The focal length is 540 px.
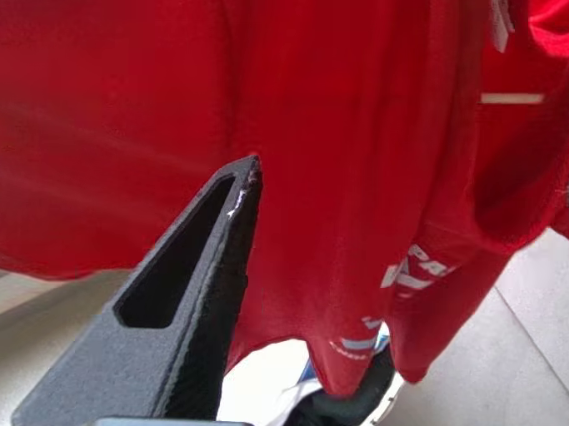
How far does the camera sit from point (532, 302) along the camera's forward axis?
4.099 feet

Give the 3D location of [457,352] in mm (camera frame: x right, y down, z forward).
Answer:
(390, 316, 1194)

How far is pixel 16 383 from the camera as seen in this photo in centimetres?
127.6

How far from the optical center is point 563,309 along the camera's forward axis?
1243mm

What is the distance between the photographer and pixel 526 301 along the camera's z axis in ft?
4.106

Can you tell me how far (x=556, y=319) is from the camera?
123.3 centimetres

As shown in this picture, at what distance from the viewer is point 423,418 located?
1.166 m

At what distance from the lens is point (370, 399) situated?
0.871 meters

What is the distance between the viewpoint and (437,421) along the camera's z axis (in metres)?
1.163

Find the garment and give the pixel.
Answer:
[335,54]
